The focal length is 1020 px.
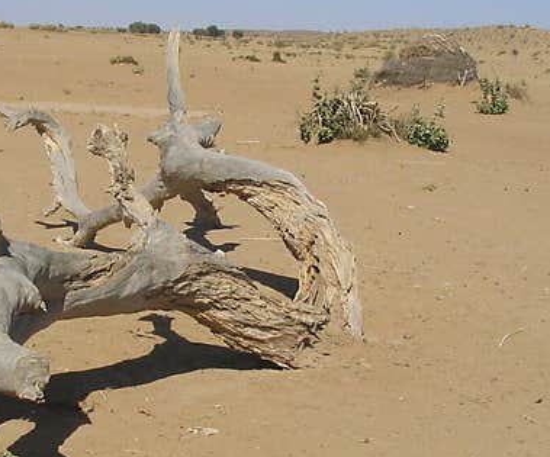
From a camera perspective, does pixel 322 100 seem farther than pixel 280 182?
Yes

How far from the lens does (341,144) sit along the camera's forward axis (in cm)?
1341

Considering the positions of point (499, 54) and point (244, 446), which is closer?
point (244, 446)

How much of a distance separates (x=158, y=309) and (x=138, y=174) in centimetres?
607

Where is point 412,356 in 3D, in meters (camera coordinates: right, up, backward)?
(0.82, -0.77, -6.10)

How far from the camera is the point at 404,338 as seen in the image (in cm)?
641

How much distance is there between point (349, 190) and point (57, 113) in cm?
591

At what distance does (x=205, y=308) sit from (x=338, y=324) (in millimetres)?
1089

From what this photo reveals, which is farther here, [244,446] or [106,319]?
[106,319]

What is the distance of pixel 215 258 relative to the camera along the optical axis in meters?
5.54

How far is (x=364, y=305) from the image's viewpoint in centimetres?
697

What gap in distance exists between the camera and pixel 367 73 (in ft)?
71.4

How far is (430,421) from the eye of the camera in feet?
17.0

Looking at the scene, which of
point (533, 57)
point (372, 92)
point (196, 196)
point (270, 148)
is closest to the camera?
point (196, 196)

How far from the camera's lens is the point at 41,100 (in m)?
16.9

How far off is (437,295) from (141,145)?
21.6 feet

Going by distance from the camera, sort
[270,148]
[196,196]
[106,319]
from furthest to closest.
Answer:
[270,148] > [196,196] > [106,319]

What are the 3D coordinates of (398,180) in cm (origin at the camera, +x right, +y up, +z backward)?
(139, 53, -1171)

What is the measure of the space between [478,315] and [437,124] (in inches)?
357

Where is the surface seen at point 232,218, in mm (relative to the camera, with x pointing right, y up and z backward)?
(-399, 93, -9633)

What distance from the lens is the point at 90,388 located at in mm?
5384

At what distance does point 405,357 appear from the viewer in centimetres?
607

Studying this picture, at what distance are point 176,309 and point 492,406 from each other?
177cm
